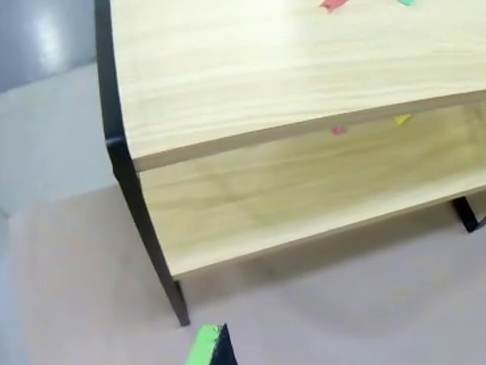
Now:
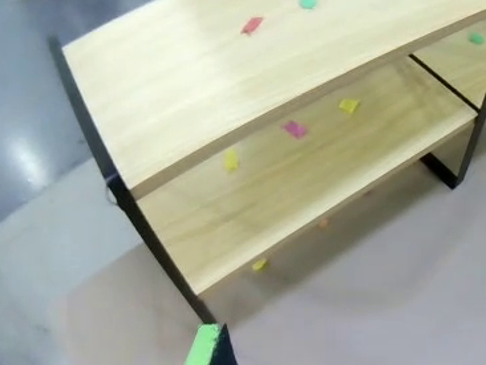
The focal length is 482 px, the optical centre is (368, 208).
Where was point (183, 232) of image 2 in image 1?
[176, 199]
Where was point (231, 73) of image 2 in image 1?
[296, 52]
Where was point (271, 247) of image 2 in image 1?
[269, 247]
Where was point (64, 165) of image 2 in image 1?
[82, 57]
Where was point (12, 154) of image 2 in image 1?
[33, 30]
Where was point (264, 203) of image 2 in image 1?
[277, 195]
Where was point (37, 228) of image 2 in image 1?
[33, 112]
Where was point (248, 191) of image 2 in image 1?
[263, 175]
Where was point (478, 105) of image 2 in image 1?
out of view
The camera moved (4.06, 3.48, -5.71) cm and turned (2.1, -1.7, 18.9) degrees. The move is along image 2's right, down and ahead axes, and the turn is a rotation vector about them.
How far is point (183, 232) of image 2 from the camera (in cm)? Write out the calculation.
Same point in image 1: (176, 199)
Lens distortion: too large to triangulate
Depth ≈ 47.5 cm
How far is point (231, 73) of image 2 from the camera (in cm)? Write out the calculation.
Same point in image 1: (296, 52)
Lens distortion: too large to triangulate
Depth ≈ 34.8 cm
